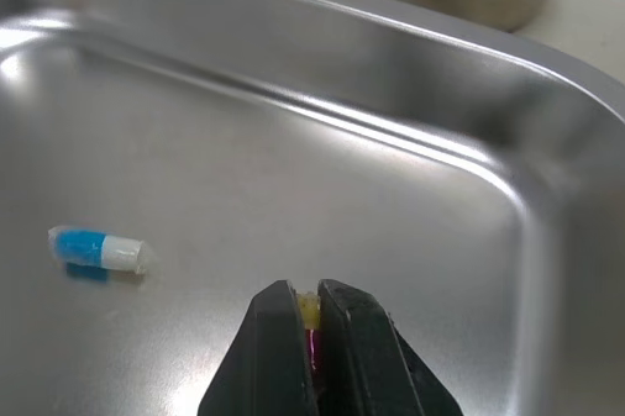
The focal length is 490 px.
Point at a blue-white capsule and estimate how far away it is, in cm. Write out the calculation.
Pixel: (73, 246)
Edge pixels: (49, 242), (152, 259)
Apparent size = √((152 - 49)² + (259 - 242)²) = 104 px
Real size ≈ 2.3 cm
Depth = focal length · real size / apparent size = 490 · 2.3 / 104 = 10.8 cm
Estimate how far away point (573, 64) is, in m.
0.12
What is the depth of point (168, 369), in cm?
9.7
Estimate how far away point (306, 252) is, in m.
0.12
